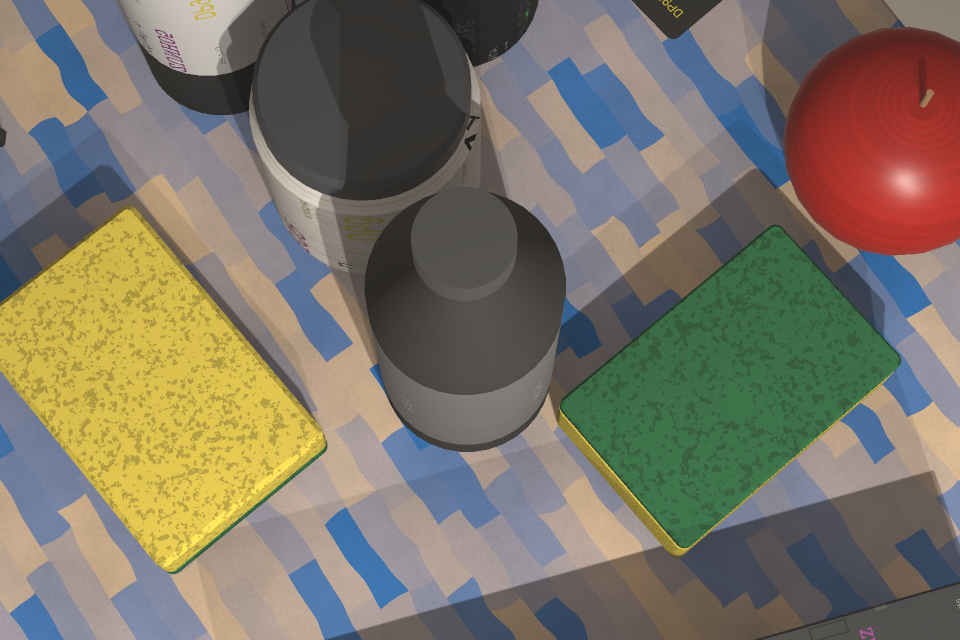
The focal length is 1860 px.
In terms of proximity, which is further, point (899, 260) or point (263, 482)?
point (899, 260)

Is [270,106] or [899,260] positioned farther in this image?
[899,260]

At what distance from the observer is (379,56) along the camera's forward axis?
1.989ft

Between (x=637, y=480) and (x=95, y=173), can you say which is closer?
(x=637, y=480)

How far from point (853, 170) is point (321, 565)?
0.232m

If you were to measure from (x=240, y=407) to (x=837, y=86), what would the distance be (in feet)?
0.772

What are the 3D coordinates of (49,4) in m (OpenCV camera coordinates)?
(-0.166, -0.122, 0.716)

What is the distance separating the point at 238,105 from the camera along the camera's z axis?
0.698m

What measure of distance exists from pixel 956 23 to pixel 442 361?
1.097 meters

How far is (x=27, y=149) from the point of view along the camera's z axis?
70.1 cm

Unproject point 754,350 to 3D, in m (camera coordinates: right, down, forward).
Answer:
(0.096, 0.011, 0.650)

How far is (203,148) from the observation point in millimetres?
702

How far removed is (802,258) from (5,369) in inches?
11.20

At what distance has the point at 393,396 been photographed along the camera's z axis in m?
0.641

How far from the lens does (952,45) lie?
2.111 feet

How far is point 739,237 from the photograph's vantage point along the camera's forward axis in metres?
0.693

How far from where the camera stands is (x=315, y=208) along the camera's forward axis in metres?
0.617
